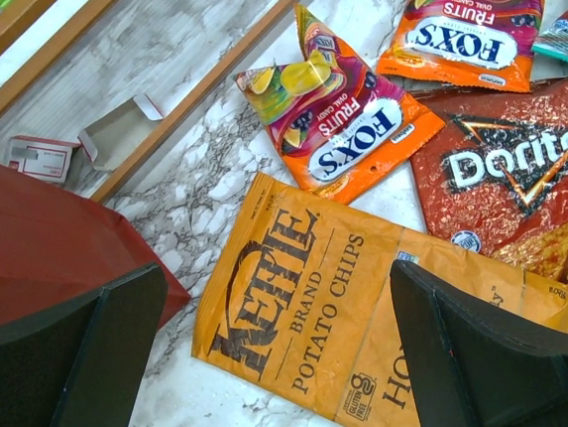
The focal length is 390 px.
**Question:** Relative to pixel [17, 204], how far back does pixel [368, 329] sit, in metres?
**Answer:** 0.081 m

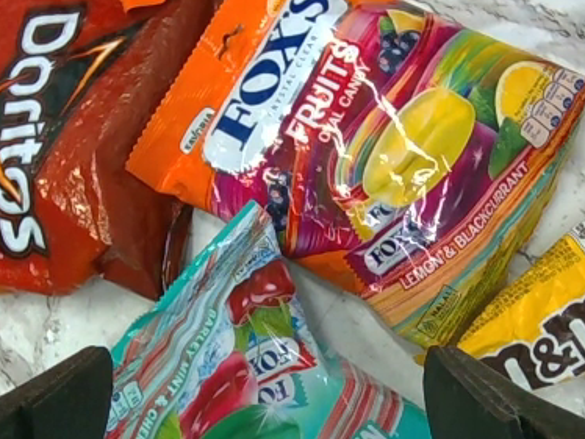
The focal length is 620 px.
**Question:** Relative to pixel [357, 378], how far back does pixel [130, 380] sit, in metres?
**Answer:** 0.037 m

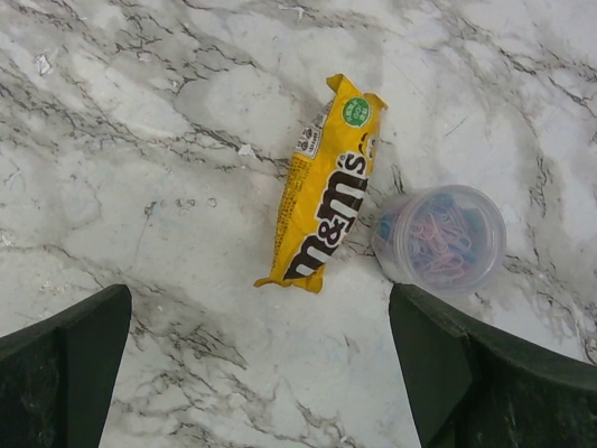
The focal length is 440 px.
**Question:** Relative to pixel [460, 417], how far back does pixel [105, 283] sit, in metres?
**Answer:** 0.154 m

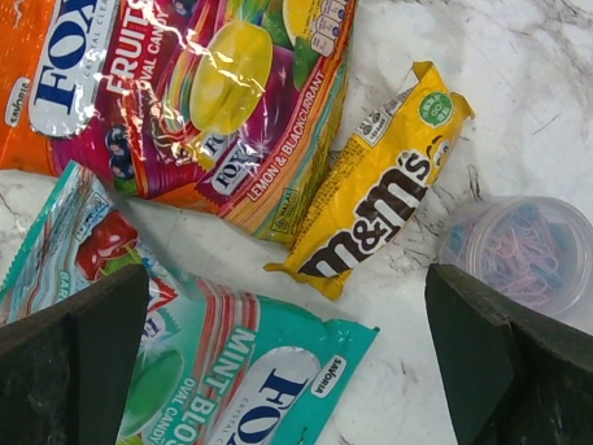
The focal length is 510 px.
**Question:** Relative to pixel [526, 318], how far back does pixel [183, 162] sit, in metres?
**Answer:** 0.131 m

